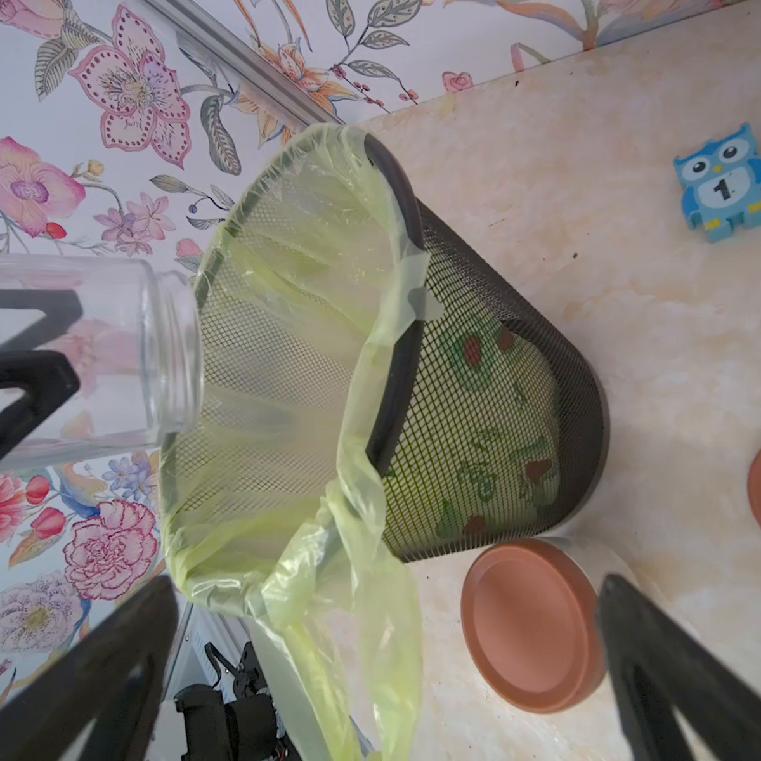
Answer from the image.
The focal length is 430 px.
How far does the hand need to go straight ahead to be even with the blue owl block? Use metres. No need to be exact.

0.26

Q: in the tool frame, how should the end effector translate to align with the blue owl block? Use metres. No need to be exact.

0.24 to the right, 0.06 up

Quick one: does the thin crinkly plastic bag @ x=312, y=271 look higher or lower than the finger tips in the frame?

higher

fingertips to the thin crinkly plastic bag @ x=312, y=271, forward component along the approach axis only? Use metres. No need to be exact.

0.24

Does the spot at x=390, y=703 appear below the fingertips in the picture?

yes

